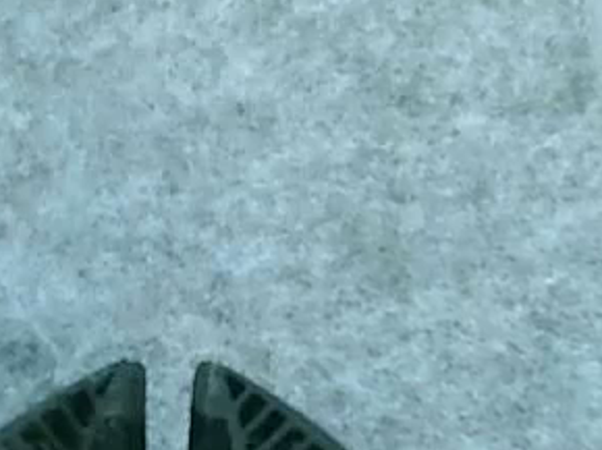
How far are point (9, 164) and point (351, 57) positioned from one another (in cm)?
6.1

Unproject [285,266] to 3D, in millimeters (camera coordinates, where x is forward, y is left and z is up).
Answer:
(152, 3, -7)

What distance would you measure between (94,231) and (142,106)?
0.075 ft

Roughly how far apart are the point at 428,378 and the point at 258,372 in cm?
2.7

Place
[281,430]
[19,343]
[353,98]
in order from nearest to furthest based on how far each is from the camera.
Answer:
[281,430]
[19,343]
[353,98]

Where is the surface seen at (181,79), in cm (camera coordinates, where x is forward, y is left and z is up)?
(15.7, 2.0, 2.5)

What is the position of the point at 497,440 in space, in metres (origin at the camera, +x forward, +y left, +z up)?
(0.152, -0.030, -0.034)

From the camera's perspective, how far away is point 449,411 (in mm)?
152

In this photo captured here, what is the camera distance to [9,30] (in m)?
0.15

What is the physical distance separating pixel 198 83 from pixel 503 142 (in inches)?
2.08

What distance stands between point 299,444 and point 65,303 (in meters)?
0.05

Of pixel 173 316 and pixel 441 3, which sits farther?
pixel 441 3

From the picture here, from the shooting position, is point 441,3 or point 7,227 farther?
point 441,3

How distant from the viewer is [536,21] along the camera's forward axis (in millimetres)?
171

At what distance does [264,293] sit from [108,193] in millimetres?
30

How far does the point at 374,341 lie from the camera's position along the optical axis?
15.2 centimetres

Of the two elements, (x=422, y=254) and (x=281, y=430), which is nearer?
(x=281, y=430)

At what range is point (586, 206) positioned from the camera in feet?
0.54

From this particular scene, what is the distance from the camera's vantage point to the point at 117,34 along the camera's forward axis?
0.16 meters

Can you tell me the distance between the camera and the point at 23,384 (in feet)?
0.46

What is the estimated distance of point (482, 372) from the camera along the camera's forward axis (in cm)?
15.4

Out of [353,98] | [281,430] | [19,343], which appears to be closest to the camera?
[281,430]

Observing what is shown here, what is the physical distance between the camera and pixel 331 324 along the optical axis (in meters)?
0.15
